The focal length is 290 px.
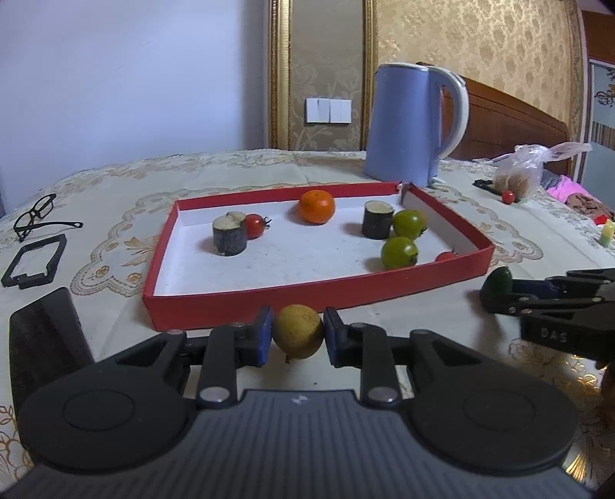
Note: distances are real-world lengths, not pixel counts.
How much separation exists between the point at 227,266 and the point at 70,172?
1.027 meters

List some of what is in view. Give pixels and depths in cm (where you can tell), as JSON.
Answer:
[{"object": "red tray", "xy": [308, 296], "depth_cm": 19.8}, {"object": "dark green fruit", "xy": [497, 283], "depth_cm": 20.1}, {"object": "yellow-brown round fruit", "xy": [298, 331], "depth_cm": 13.2}, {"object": "blue kettle", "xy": [408, 122], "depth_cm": 45.0}, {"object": "dark block", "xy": [42, 338]}]

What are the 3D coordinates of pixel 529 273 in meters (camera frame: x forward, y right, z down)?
(0.254, 0.269, 0.036)

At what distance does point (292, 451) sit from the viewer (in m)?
0.043

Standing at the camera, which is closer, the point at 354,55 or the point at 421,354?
the point at 421,354

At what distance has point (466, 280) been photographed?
24.6cm

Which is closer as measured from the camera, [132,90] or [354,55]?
[132,90]

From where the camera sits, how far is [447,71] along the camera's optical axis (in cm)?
38.3

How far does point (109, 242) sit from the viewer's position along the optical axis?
300 mm

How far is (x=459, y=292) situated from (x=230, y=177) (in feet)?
1.414

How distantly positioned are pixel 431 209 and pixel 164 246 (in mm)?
319

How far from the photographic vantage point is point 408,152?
0.472 m

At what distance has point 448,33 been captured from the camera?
37.35 inches

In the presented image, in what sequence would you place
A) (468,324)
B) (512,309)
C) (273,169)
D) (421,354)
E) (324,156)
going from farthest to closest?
(324,156)
(273,169)
(468,324)
(512,309)
(421,354)

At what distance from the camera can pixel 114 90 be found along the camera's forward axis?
756mm

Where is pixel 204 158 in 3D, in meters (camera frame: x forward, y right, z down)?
(0.650, -0.230, -0.205)

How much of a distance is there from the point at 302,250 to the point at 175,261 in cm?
13.0

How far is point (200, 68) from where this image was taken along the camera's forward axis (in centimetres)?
83.2
